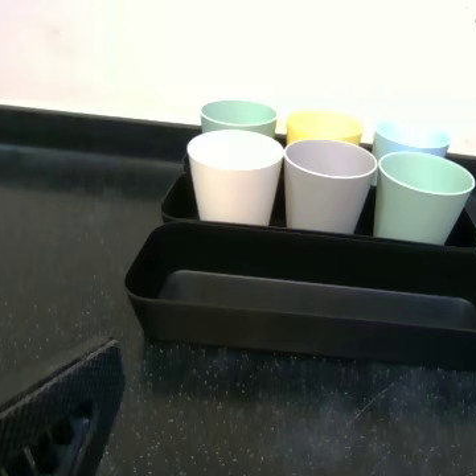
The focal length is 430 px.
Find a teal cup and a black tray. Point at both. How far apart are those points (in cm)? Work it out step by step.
Teal cup: pixel (409, 209), depth ≈ 32.3 cm
Black tray: pixel (262, 288), depth ≈ 33.1 cm
Gap in the image plane ≈ 12.7 cm
Depth gap = 33.1 - 32.3 = 0.8 cm
Total distance = √(gap in the image plane² + depth gap²) = √(12.7² + 0.8²) = 12.7 cm
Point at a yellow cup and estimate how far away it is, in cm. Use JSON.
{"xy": [311, 124], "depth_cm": 41.8}
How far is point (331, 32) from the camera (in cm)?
42.5
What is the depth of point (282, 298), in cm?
32.6
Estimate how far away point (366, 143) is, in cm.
47.1
